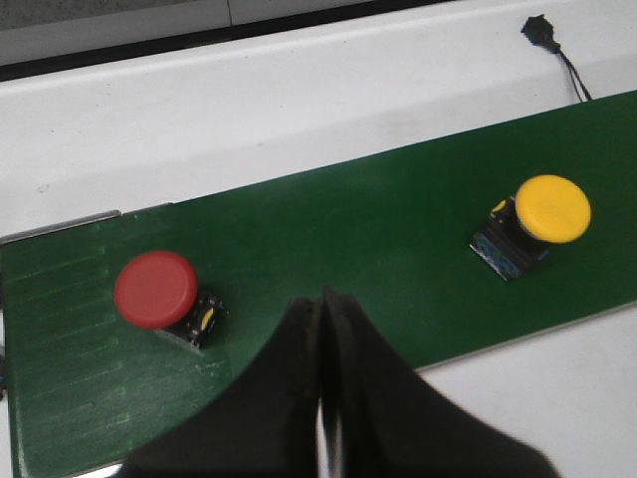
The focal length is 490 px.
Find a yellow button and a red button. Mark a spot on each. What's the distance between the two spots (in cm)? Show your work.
Yellow button: pixel (551, 206), depth: about 25.4 cm
Red button: pixel (155, 286), depth: about 23.8 cm
Gap across the image: about 20.3 cm
Depth gap = 25.4 - 23.8 = 1.6 cm
Distance = sqrt(gap across the image^2 + depth gap^2) = sqrt(20.3^2 + 1.6^2) = 20.4 cm
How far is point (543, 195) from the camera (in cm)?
25.6
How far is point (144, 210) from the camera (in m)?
0.323
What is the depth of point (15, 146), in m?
0.411
